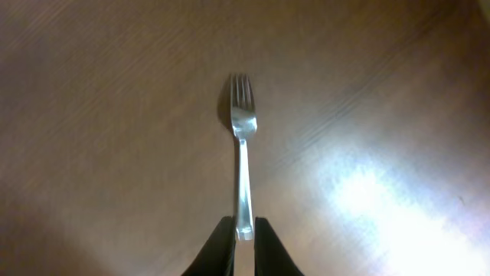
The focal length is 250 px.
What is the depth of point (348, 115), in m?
0.298
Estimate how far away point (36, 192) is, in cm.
24.6
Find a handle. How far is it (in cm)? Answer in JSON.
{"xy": [246, 219], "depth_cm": 29.2}
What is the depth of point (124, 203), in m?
0.263
